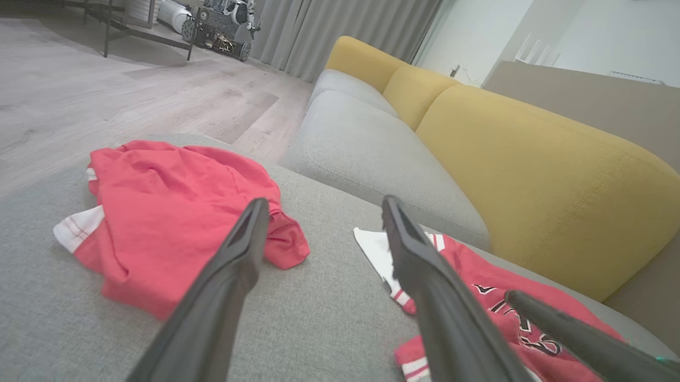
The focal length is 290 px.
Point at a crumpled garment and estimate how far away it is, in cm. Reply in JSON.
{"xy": [174, 221], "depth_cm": 23.2}
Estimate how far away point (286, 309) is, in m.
0.249
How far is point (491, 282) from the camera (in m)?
0.394
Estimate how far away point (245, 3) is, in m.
2.949
